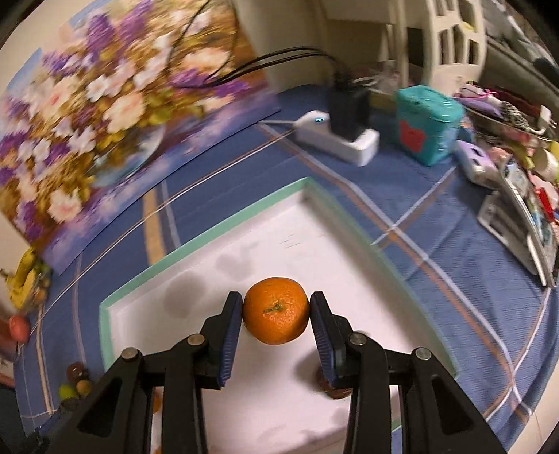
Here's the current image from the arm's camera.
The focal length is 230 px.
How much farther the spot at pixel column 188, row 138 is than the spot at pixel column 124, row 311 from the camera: one hundred twenty millimetres.
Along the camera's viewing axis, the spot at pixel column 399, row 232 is two hundred two millimetres out.
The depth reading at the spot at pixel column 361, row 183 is two hundred forty-seven millimetres.
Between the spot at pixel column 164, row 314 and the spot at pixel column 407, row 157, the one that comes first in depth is the spot at pixel column 164, row 314.
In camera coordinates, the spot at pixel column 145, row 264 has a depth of two hundred forty-seven millimetres.
